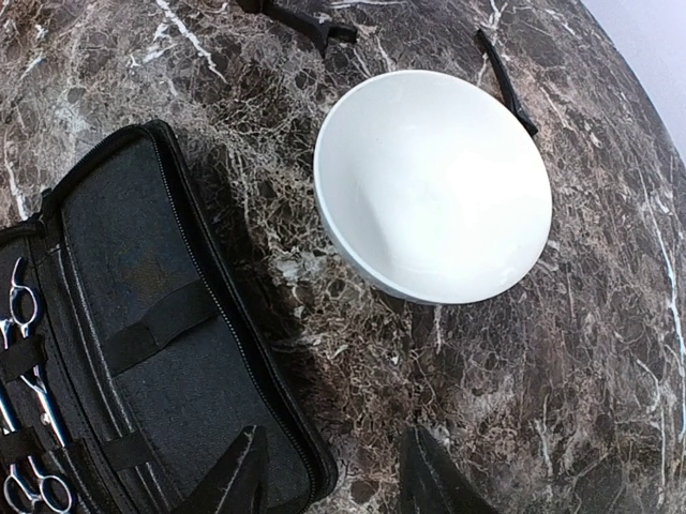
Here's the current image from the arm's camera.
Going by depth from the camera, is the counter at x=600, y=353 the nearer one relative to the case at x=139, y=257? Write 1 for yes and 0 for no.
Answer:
0
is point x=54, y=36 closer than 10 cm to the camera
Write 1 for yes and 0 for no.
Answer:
0
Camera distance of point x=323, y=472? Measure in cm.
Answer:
The depth is 14.8 cm.
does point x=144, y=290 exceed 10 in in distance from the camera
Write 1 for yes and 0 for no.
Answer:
0
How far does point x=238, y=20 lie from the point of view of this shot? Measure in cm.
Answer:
24.0 cm or so.
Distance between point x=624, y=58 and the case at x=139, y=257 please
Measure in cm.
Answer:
They're about 54.8 cm apart.
